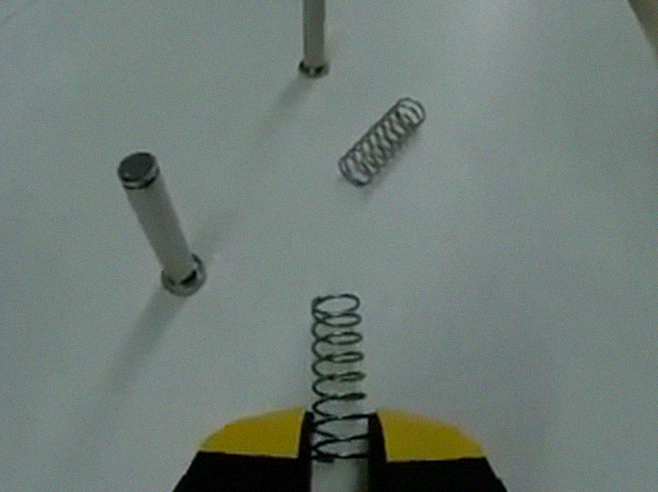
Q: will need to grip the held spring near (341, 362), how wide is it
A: I'd estimate 1.7 centimetres.
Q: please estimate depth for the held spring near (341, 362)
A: 13.8 centimetres from the camera.
